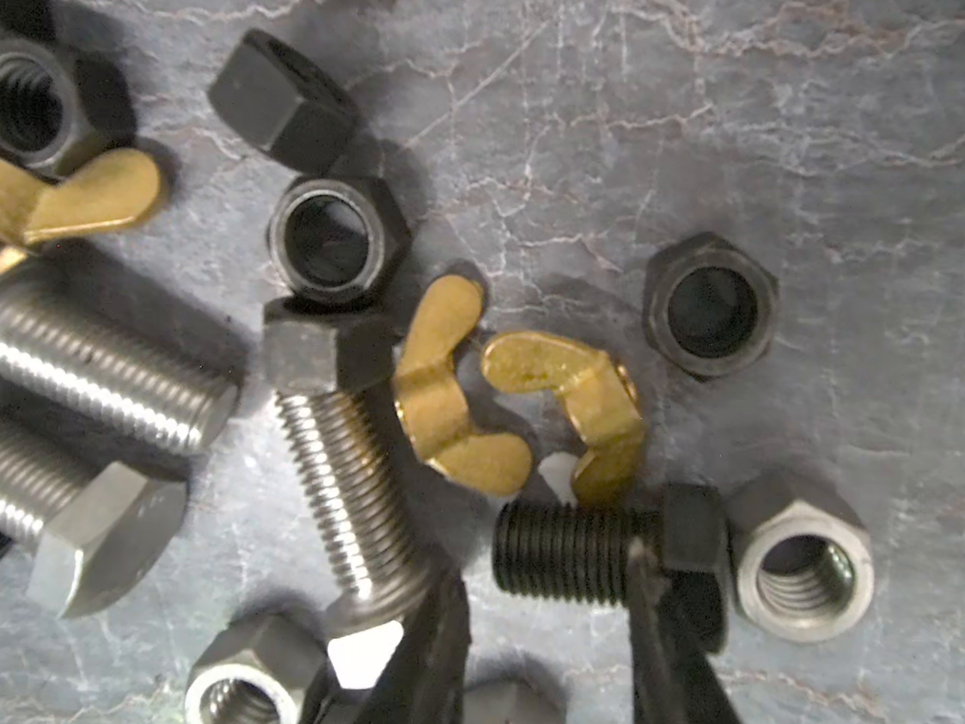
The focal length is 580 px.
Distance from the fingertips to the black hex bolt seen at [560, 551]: 11 millimetres.
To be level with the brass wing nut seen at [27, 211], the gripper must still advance 34 millimetres.
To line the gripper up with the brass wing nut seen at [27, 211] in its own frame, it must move 52 millimetres up.
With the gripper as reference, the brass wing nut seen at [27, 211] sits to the left.
